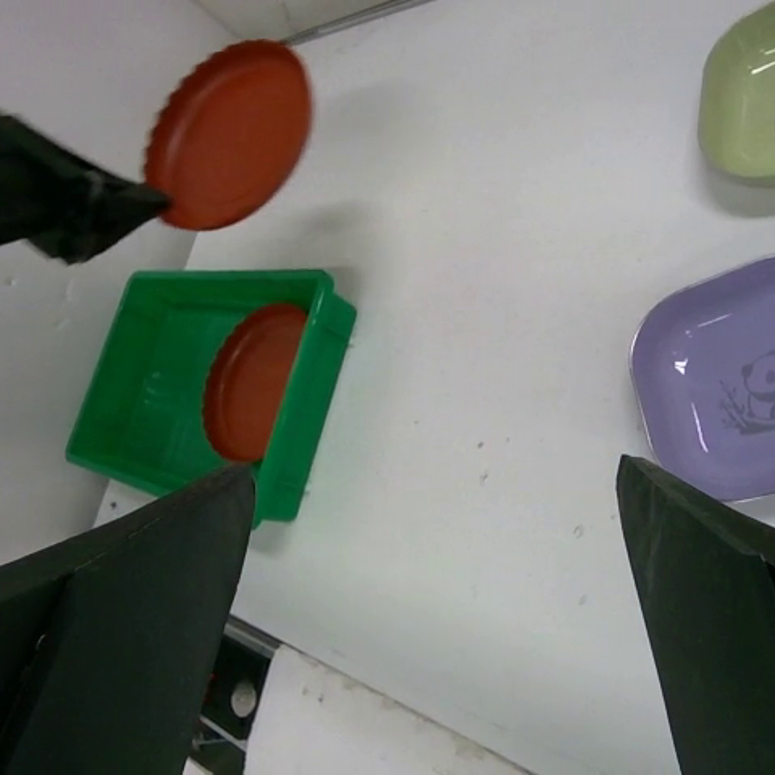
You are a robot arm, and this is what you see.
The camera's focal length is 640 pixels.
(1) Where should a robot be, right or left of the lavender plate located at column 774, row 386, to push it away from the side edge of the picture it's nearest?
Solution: right
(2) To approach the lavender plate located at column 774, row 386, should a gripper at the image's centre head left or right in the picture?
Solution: right
